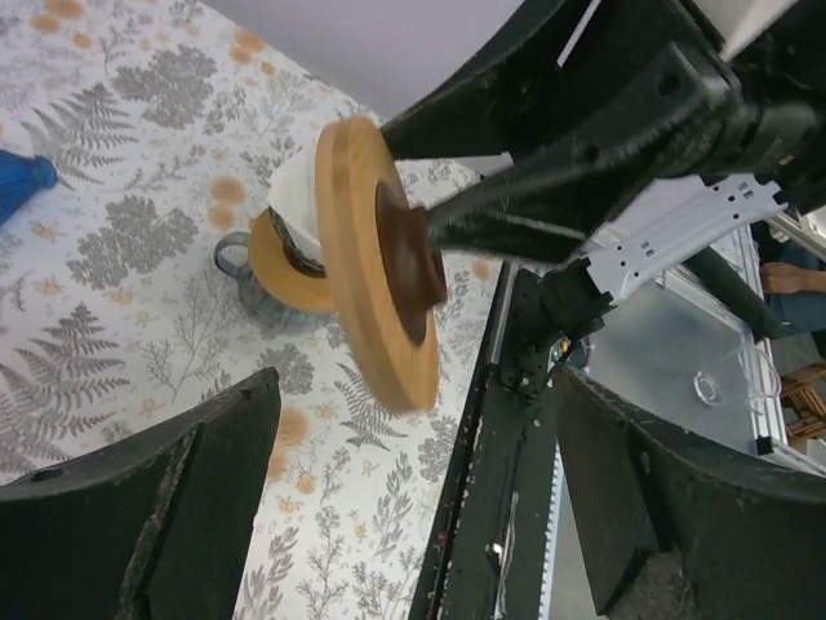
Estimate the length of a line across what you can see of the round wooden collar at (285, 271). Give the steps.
Actual size ≈ 9.8 cm
Endpoints: (250, 231), (320, 312)
Apparent size = sqrt((320 - 250)^2 + (312 - 231)^2) = 107 px
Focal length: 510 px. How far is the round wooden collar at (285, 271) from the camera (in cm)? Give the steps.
Depth = focal length * actual size / apparent size = 510 * 9.8 / 107 = 46.7 cm
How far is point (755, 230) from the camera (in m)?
1.311
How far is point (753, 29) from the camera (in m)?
0.173
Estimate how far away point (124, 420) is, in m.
0.441
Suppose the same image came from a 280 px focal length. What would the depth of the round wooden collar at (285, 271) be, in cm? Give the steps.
Depth = focal length * actual size / apparent size = 280 * 9.8 / 107 = 25.6 cm
